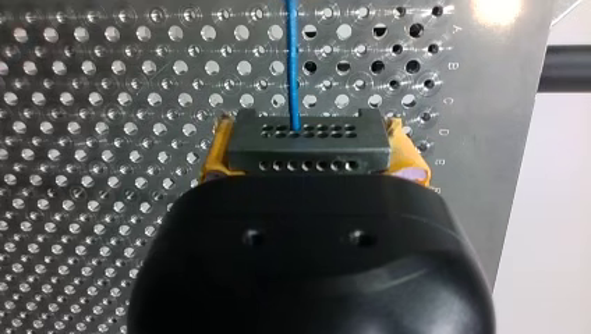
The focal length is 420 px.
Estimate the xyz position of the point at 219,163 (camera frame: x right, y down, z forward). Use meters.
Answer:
(-0.021, -0.002, 0.115)

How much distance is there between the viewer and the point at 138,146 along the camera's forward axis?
0.938ft

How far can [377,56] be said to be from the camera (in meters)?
0.245

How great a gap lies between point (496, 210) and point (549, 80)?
90mm

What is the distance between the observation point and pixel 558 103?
0.280 meters

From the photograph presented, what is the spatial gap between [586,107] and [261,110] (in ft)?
0.712

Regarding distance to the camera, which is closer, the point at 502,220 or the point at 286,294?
the point at 286,294

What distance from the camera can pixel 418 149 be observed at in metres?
0.268

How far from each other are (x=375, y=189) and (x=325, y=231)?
0.017 m

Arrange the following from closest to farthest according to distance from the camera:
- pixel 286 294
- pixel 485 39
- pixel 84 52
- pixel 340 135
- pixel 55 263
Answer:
pixel 286 294 → pixel 340 135 → pixel 485 39 → pixel 84 52 → pixel 55 263

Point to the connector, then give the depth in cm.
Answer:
(311, 131), 11.8 cm

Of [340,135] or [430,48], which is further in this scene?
[430,48]

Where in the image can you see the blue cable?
(293, 63)

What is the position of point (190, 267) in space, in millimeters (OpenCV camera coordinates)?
(-17, 16, 67)

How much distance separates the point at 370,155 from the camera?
110 mm

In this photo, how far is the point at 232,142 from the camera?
114 mm

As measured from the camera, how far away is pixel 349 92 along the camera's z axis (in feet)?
0.839

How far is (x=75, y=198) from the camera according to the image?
30.9 centimetres
